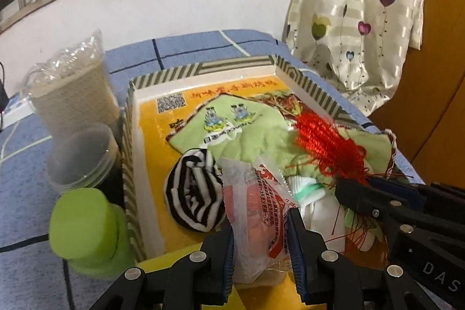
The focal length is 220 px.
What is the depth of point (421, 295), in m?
0.047
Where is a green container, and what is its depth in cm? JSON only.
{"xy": [84, 232], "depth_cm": 8.8}
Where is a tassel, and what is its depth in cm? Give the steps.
Location: (328, 144)
Endpoints: (318, 166), (342, 136)
Size in the image = sqrt((342 - 318)^2 + (166 - 136)^2) = 38 px
True size: about 2.9 cm
Distance from the camera = focal length * true size / size in the image = 220 * 2.9 / 38 = 16.8 cm
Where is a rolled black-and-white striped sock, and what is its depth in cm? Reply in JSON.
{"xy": [194, 190], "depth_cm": 15.5}
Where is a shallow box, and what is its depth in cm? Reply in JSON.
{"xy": [204, 74], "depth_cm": 28.5}
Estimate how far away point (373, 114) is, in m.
0.914
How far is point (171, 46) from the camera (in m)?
0.391
